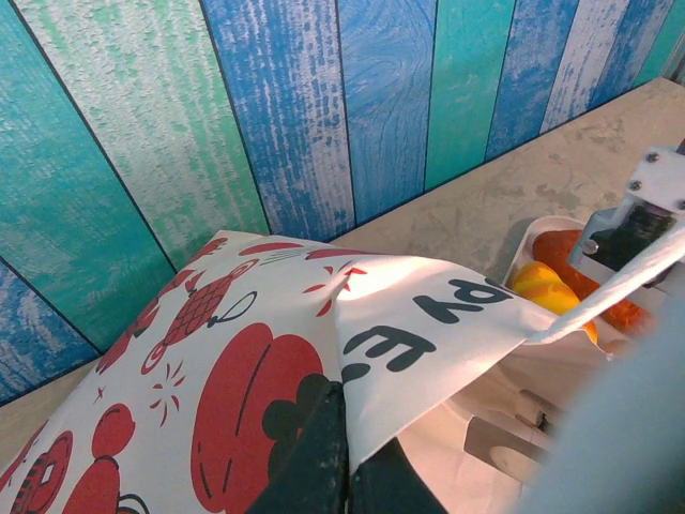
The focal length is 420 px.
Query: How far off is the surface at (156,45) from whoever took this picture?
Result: Around 25.9 cm
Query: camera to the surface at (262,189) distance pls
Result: Around 37.3 cm
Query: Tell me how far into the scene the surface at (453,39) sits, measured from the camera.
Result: Around 37.8 cm
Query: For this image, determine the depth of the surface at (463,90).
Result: Around 42.6 cm
